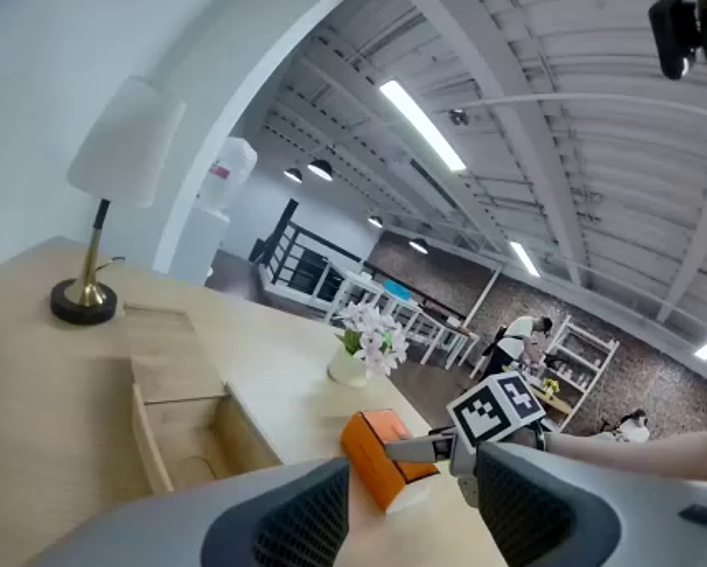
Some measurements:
Operator: what's the real distance the surface at [406, 215] to the surface at [266, 251]
Round it.
Robot: About 8ft, straight-line.
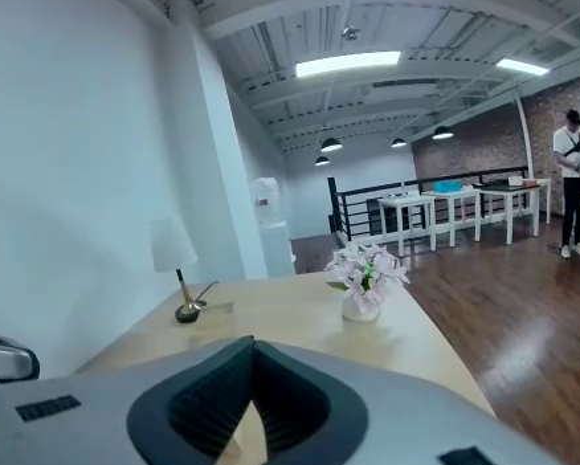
Operator: what's the real distance the surface at [360, 358] to the surface at [269, 72]
Round it.
Robot: About 11ft, straight-line.
